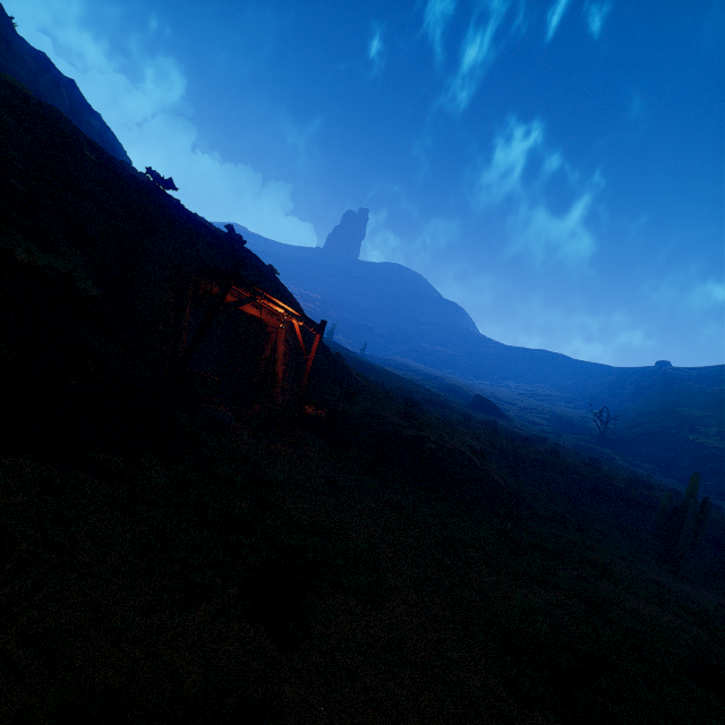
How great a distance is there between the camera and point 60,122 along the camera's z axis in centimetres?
1228

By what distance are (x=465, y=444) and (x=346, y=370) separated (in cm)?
794

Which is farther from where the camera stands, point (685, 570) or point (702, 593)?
point (685, 570)

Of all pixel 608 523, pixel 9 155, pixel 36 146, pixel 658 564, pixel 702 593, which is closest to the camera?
pixel 9 155

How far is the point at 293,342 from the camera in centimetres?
1806

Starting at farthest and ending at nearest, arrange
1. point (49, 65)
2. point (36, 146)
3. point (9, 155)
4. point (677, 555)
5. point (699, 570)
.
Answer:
point (49, 65) > point (699, 570) > point (677, 555) > point (36, 146) > point (9, 155)

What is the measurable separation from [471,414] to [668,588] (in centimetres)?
3131

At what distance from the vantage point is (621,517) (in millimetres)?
21594

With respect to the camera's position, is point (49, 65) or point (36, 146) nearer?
point (36, 146)

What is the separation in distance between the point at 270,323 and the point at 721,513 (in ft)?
113

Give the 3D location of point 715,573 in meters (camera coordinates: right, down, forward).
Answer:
(15.27, 9.14, 15.69)

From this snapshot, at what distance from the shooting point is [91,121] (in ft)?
121

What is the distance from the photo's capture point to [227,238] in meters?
17.7

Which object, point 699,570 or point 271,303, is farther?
point 699,570

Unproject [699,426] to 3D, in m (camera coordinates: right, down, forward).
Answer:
(50.35, 9.56, 54.16)

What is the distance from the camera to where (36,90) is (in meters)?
29.6

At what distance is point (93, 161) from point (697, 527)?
27721 millimetres

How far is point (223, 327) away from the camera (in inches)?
728

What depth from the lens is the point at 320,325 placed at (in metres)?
15.4

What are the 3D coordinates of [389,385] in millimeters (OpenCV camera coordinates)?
(2981, 2601, 40594)

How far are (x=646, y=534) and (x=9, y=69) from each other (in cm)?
5369

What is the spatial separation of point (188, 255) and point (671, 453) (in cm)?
5983

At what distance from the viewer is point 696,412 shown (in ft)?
190
